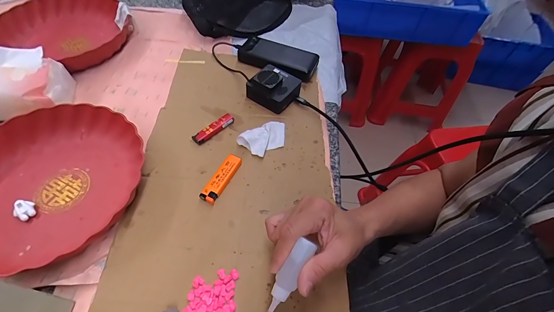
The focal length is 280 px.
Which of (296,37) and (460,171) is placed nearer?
(460,171)

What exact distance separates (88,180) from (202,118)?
7.52 inches

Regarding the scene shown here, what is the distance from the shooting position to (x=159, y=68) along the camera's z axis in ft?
1.782

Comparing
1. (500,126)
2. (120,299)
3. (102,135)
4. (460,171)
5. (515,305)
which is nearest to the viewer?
(515,305)

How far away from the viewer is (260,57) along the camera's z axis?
554 millimetres

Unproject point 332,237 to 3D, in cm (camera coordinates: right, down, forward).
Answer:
(5.5, 8.1, 27.5)

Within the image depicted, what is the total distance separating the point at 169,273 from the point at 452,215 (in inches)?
13.03

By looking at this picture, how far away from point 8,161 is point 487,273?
23.86 inches

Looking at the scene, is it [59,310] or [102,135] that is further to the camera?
[102,135]

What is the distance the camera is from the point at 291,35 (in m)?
0.631

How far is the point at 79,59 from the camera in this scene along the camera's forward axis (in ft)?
1.660

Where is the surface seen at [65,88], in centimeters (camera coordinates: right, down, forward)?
(-35.1, -11.2, 46.3)

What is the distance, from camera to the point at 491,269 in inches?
9.30

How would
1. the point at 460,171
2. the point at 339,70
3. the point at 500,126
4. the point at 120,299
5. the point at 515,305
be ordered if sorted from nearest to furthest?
the point at 515,305 → the point at 500,126 → the point at 120,299 → the point at 460,171 → the point at 339,70

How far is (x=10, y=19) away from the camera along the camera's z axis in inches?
22.66

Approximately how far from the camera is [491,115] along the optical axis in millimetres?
2104

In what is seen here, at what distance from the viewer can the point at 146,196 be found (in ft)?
1.276

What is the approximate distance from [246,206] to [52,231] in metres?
0.251

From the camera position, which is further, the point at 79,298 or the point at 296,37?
the point at 296,37

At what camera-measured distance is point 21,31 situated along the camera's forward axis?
594 millimetres

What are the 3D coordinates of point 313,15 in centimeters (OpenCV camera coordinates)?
(9.8, -38.2, 76.1)

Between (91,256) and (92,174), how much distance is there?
0.123 meters

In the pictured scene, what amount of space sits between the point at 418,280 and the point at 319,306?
0.113m
